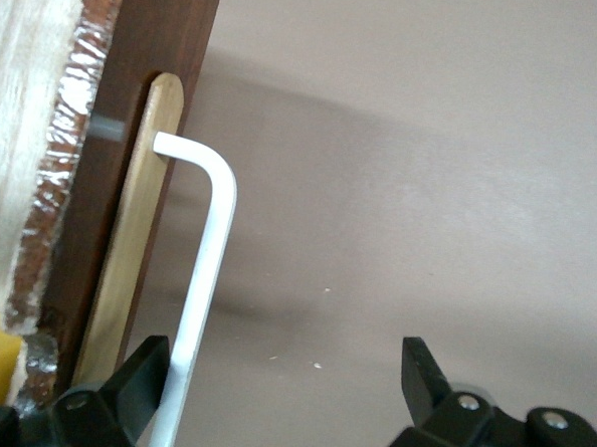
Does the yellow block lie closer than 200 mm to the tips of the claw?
Yes
